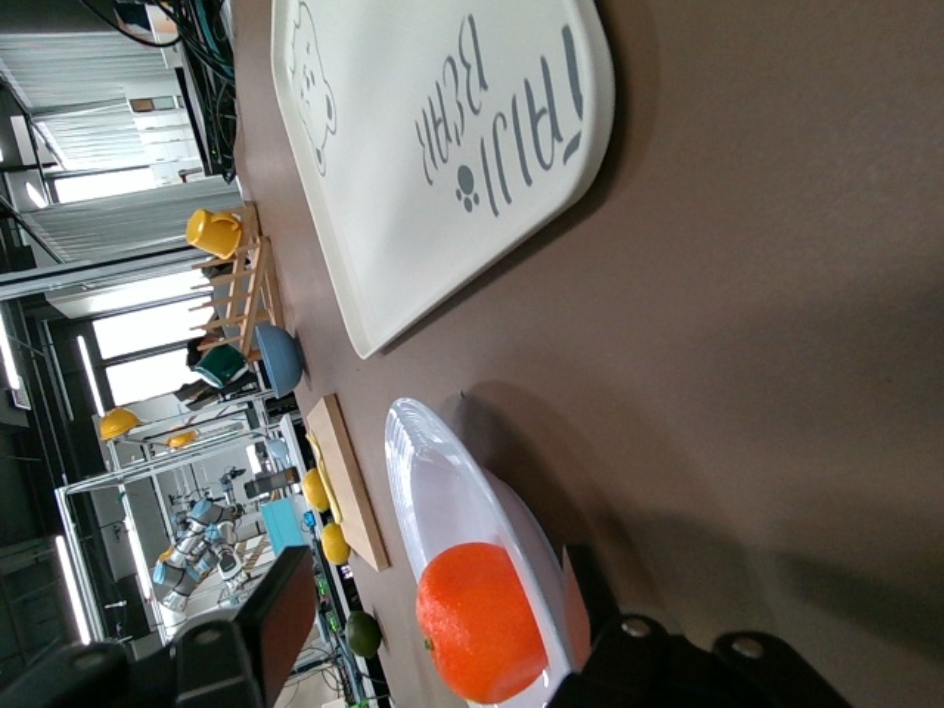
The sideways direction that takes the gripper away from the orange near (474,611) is left.
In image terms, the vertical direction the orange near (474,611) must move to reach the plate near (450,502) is up.
